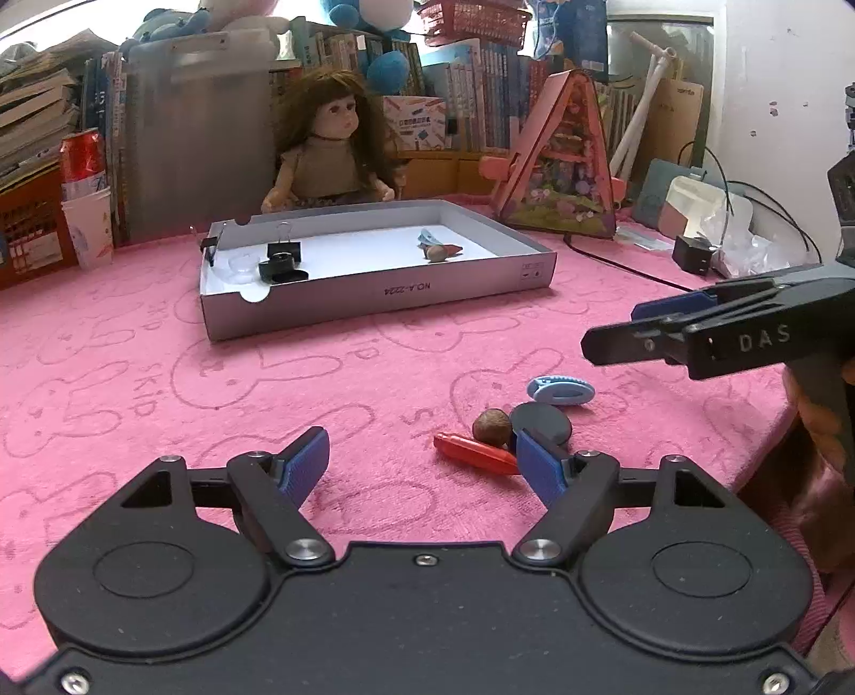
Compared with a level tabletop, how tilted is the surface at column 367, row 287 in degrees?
89
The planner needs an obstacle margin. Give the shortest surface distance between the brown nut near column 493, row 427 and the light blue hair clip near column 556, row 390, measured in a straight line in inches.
1.3
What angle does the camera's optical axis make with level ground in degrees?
32
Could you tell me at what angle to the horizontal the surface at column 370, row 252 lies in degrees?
1
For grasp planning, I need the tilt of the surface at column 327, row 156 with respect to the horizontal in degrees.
85
